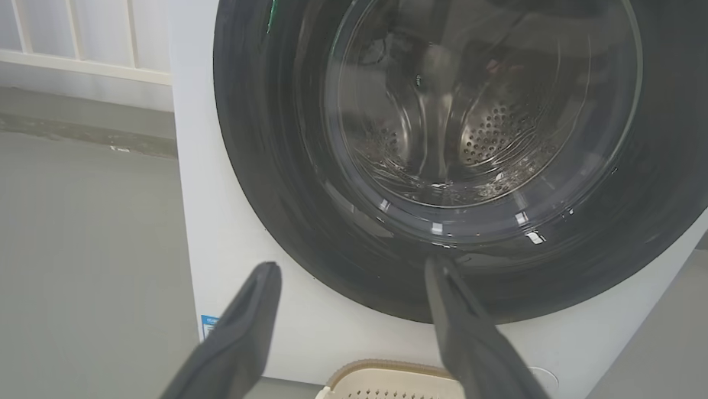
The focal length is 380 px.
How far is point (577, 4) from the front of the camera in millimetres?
307

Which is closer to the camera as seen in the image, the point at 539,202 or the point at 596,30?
the point at 596,30

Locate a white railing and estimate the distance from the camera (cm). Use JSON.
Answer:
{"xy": [27, 57], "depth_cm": 110.4}

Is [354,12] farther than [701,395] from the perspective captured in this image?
No

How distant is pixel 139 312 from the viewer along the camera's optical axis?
0.64 metres

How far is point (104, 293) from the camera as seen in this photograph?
66.5 cm

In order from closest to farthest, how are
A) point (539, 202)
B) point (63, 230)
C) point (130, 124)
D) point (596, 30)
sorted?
1. point (596, 30)
2. point (539, 202)
3. point (63, 230)
4. point (130, 124)

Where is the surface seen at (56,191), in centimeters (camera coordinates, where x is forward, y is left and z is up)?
(92.3, 73.4, 1.9)

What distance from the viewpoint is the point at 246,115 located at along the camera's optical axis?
1.102 ft

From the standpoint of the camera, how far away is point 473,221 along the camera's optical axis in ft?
1.39

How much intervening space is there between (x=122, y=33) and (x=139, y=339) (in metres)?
0.91

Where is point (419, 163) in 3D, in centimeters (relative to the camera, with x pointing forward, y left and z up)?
(41.3, -7.2, 3.9)

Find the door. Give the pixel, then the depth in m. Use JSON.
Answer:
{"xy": [493, 111], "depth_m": 0.382}

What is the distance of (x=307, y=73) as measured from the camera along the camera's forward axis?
33.7 centimetres

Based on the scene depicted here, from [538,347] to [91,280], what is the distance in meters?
0.75

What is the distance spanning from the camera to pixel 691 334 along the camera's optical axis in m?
0.79

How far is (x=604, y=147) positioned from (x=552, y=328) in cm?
23.6

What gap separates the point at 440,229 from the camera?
42.6 cm

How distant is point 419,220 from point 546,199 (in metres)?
0.14
